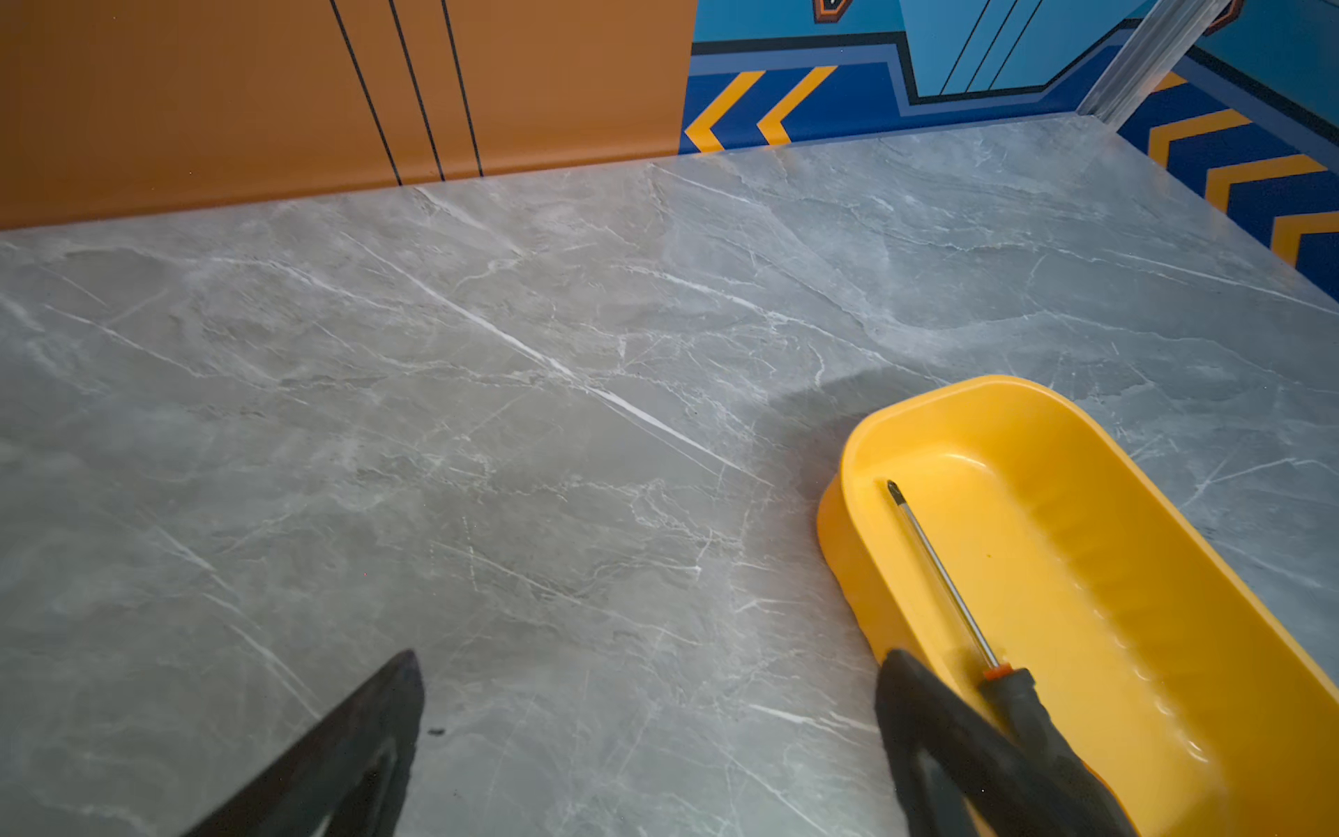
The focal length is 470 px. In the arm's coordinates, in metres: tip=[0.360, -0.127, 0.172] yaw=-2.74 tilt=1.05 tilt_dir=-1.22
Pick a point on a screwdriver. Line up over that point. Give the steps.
Screwdriver: at (1006, 684)
Where the gripper would land: (623, 720)
Gap right in the image ≈ 0.195 m
Gap up in the image ≈ 0.013 m
Image right, in the arm's axes = (cos(yaw), sin(yaw)) = (cos(-2.74), sin(-2.74)) = (-0.920, -0.391)
Image up, in the arm's axes = (-sin(yaw), cos(yaw)) = (0.391, -0.920)
Move = gap right × image right + gap up × image up = 0.195 × (-0.920, -0.391) + 0.013 × (0.391, -0.920) = (-0.174, -0.088) m
Target = tip + move = (0.360, -0.127) + (-0.174, -0.088) = (0.186, -0.215) m
Length of the move = √((-0.174)² + (-0.088)²) = 0.195 m
Lined up before moving (within 0.02 m)? 0.195 ≥ 0.02, so no
